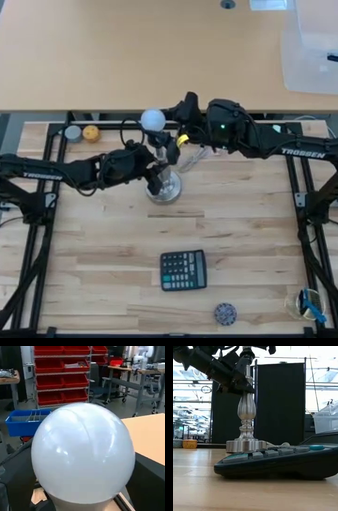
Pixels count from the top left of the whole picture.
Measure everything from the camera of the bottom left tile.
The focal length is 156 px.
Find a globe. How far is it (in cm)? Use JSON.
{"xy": [83, 453], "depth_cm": 6.5}
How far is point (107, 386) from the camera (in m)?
4.086
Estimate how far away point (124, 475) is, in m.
0.070
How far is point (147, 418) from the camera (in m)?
1.131
